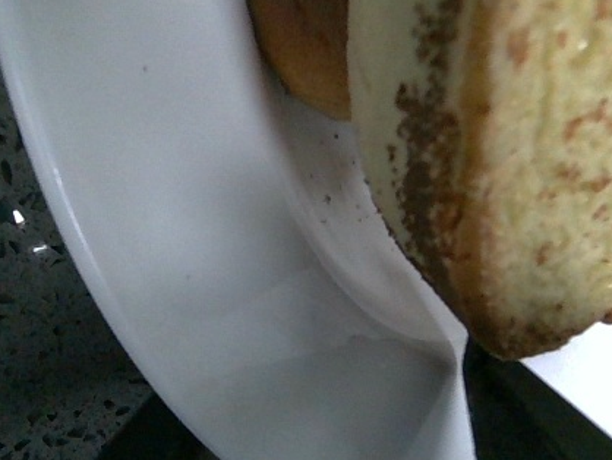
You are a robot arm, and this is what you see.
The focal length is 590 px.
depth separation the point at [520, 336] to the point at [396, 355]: 26 mm
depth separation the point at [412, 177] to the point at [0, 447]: 34 mm
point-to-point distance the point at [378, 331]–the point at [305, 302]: 17 mm
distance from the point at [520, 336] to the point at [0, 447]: 74 mm
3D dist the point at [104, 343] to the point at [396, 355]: 45 mm
